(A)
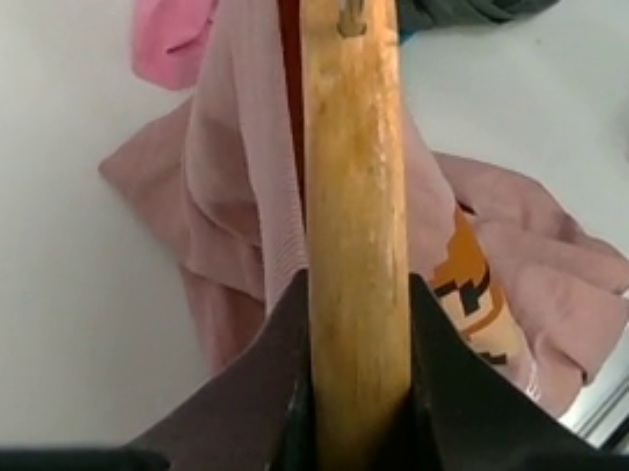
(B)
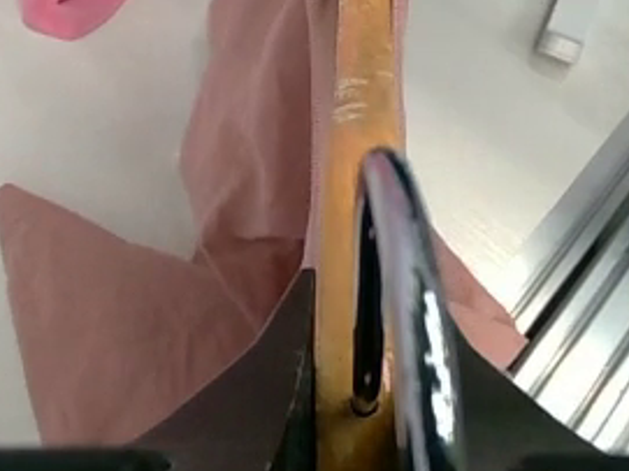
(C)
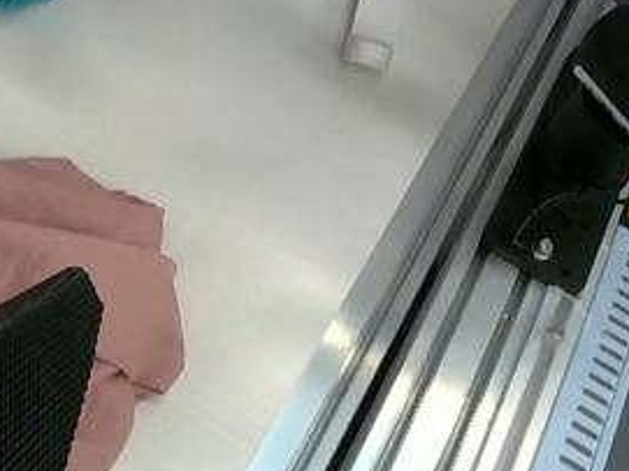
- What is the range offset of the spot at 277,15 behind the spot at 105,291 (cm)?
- around 16.9 cm
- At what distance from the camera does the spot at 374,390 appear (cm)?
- around 49.8 cm
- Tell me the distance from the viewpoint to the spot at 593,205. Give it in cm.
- around 57.2 cm
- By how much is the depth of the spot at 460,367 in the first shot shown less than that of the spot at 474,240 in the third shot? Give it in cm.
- 45.0 cm
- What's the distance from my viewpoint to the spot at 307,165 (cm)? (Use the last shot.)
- around 54.5 cm
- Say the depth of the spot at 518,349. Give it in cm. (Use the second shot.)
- around 54.3 cm
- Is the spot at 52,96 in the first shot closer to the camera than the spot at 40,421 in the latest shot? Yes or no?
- no
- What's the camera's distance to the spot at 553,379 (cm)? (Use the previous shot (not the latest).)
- around 54.5 cm
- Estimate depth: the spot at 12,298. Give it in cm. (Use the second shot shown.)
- around 51.5 cm
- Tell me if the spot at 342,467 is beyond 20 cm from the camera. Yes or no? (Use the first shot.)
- no
